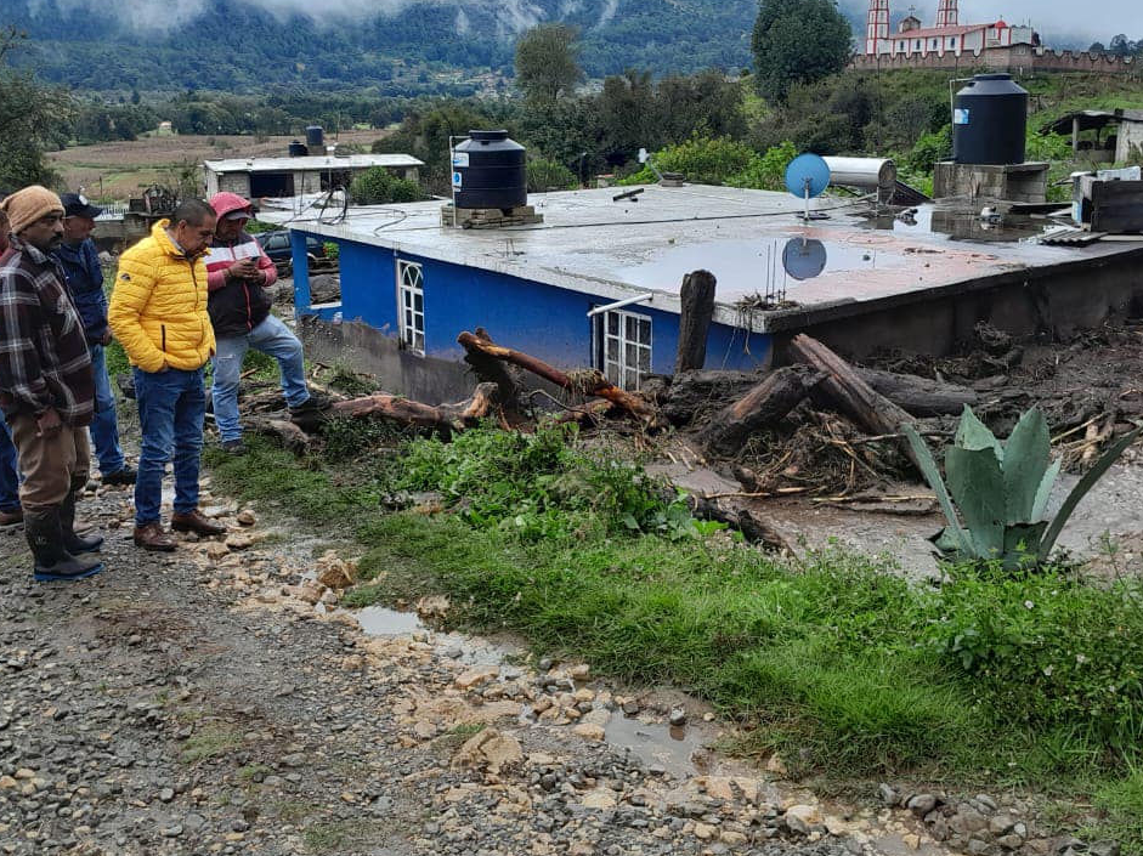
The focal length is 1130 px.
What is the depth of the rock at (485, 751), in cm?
382.4
